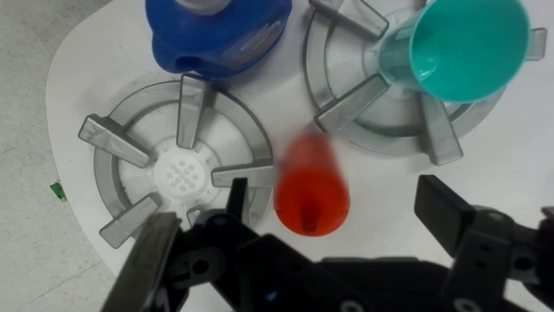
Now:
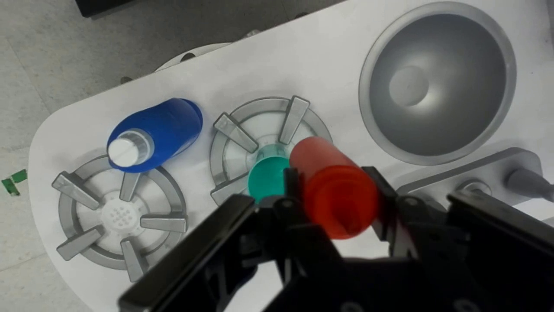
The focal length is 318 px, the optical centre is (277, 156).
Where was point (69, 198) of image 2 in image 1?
[106, 155]
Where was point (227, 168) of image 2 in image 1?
[332, 81]
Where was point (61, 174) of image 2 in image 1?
[89, 117]
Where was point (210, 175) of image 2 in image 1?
[307, 96]
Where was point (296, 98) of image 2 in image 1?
out of view
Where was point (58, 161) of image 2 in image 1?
[85, 106]
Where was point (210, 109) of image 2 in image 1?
out of view
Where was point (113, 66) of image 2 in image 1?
hidden
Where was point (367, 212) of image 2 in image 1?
moved
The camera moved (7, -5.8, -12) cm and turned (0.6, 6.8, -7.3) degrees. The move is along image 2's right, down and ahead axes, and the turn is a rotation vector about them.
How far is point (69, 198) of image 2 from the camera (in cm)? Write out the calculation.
Same point in image 1: (106, 155)
Lens distortion: small
Corrected for the turn = (106, 155) rotated by (-0.6, -6.8, 7.3) degrees = (55, 132)
Shift in y = 132 - 198 = -66 px
Pixels from centre = 132 - 156 = -24 px
Depth = (focal length · move down - pixels from centre · move ahead) / shift = (318 · (-5.8) - (-24) · (-12)) / (-66) = (-1844.4 - 288) / (-66) = -2132.4 / (-66) = 32.3 cm
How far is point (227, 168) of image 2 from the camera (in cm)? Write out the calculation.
Same point in image 1: (332, 81)
Lens distortion: small
Corrected for the turn = (332, 81) rotated by (-0.6, -6.8, 7.3) degrees = (302, 91)
Shift in y = 91 - 168 = -77 px
Pixels from centre = 91 - 156 = -65 px
Depth = (focal length · move down - pixels from centre · move ahead) / shift = (318 · (-5.8) - (-65) · (-12)) / (-77) = (-1844.4 - 780) / (-77) = -2624.4 / (-77) = 34.1 cm
